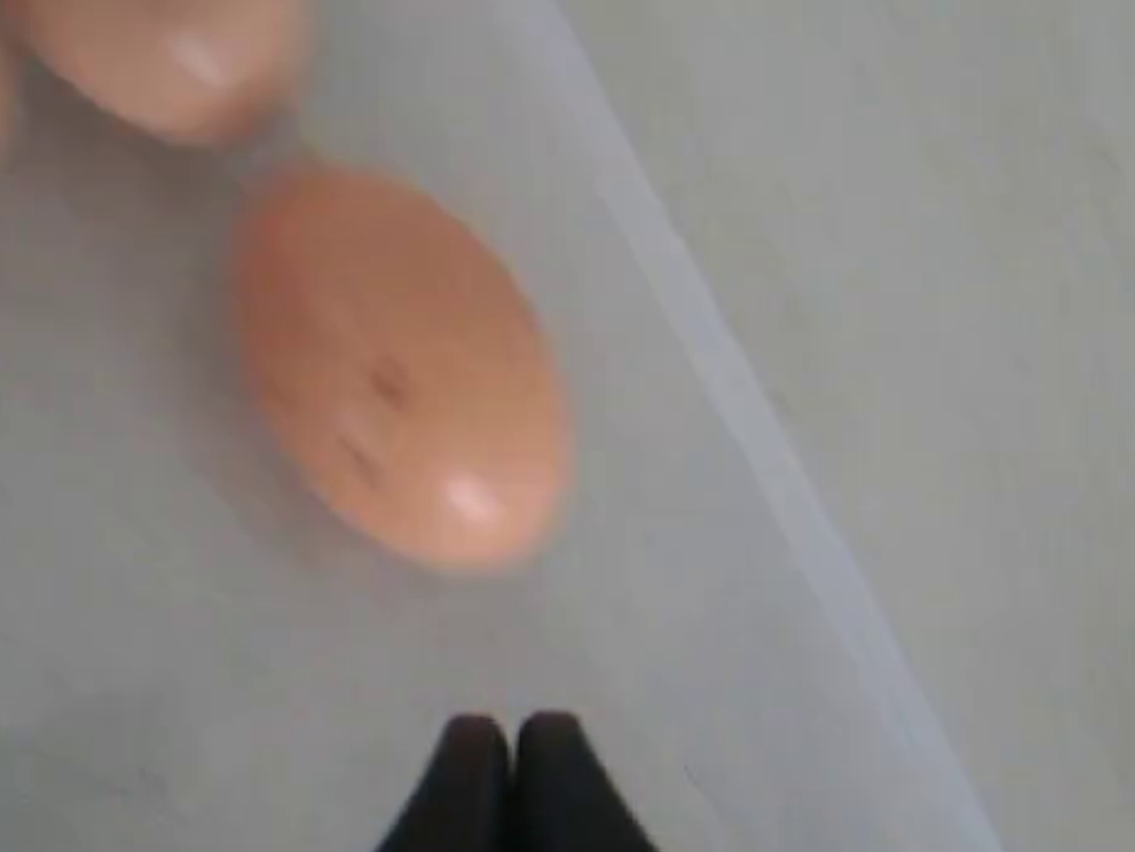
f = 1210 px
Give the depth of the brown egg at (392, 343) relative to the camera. The camera is 16.0 centimeters from the brown egg at (392, 343).
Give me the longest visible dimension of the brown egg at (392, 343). 6.3 centimeters or so.
